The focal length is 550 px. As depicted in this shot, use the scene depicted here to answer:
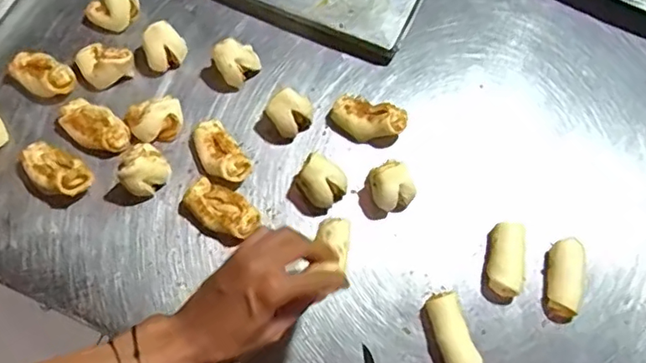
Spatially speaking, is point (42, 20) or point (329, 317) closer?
point (329, 317)

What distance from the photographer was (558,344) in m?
0.613

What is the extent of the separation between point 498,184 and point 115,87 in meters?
0.497

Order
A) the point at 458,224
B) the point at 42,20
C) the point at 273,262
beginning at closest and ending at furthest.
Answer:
the point at 273,262 < the point at 458,224 < the point at 42,20

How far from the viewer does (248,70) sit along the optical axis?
697mm

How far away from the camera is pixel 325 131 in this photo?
69.5 cm

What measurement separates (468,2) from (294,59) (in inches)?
10.09

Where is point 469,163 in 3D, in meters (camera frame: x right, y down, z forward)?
(0.182, -0.022, 0.691)

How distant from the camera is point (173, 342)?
43.6cm

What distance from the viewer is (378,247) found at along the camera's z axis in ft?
2.099

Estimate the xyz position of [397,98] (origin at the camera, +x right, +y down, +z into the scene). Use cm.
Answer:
(9.5, -10.7, 71.4)

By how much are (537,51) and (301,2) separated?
12.85 inches

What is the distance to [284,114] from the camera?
0.659m

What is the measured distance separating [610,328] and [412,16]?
45.5 cm

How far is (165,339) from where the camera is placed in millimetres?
439

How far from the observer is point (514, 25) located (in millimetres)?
757

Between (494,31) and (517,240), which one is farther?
(494,31)

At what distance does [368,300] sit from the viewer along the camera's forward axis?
616 millimetres

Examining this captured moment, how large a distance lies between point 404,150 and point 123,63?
363 millimetres

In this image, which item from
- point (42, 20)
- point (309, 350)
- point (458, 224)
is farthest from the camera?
point (42, 20)

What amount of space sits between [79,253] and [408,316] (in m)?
0.378

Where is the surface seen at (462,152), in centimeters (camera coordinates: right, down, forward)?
(17.5, -3.6, 69.4)

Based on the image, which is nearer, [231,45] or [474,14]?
[231,45]
